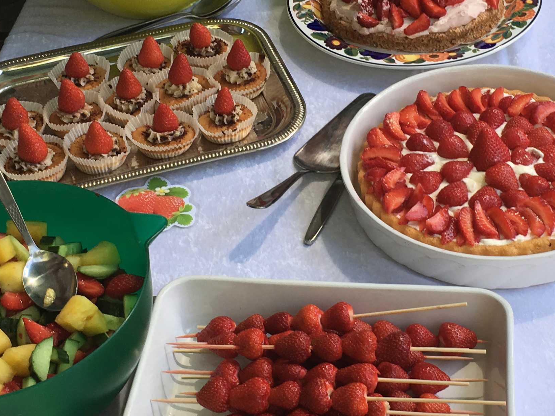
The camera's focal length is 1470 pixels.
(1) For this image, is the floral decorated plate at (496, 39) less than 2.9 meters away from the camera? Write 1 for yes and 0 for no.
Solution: 1
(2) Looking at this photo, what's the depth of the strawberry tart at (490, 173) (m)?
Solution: About 1.483 meters from the camera.
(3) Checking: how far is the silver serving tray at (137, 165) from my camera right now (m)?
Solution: 1.603 meters, roughly.
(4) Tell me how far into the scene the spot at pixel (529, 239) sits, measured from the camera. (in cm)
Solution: Looks like 141.7 centimeters.
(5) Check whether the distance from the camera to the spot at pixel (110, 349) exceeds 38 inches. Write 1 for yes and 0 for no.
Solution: 1
